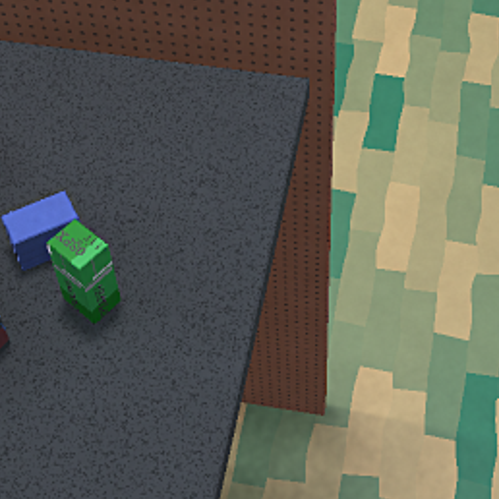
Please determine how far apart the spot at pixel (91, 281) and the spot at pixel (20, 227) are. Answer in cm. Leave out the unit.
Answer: 9.1
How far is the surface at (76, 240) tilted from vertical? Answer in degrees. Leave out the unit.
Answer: 90
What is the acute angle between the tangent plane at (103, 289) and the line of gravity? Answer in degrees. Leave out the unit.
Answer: 0
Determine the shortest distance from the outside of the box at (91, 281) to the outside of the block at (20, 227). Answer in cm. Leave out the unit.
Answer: 2.9
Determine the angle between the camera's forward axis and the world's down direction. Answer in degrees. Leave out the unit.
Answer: 34
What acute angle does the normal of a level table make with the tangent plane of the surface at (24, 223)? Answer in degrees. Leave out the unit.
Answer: 90
